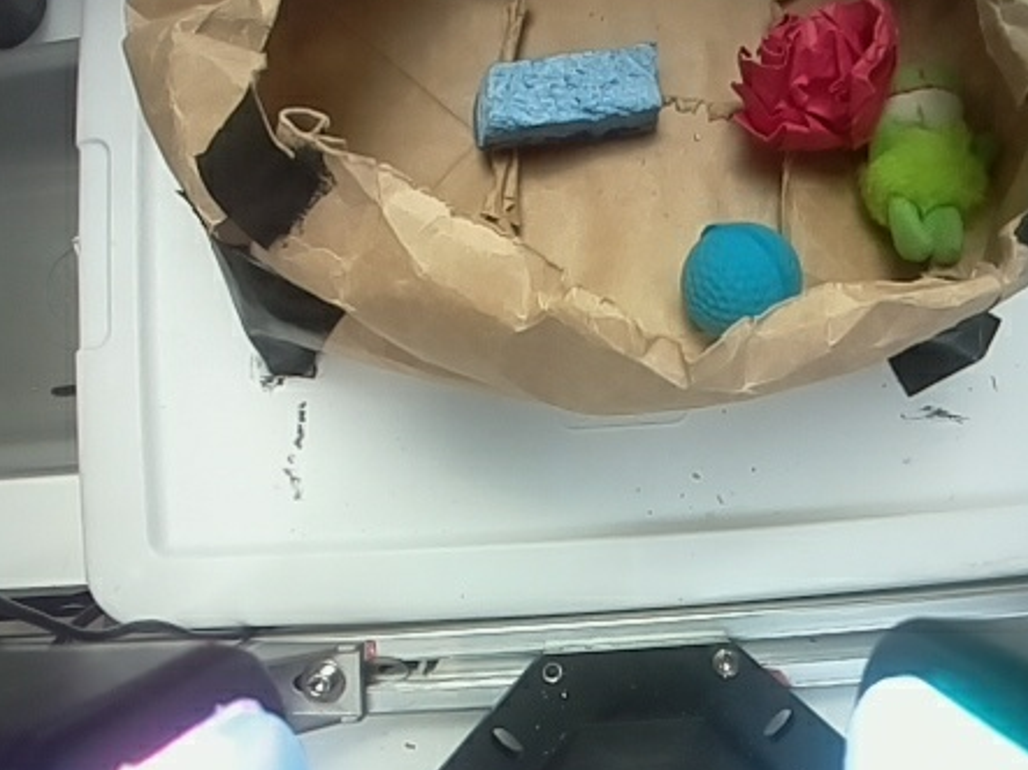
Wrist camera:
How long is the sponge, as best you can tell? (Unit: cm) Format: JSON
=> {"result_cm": 6.7}
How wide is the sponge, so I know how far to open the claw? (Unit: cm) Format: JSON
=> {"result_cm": 3.0}
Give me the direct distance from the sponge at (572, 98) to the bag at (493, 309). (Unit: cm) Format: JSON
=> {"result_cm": 13.7}
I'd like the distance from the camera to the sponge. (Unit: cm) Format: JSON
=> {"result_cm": 26.7}
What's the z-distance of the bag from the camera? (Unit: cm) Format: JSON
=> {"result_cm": 16.5}
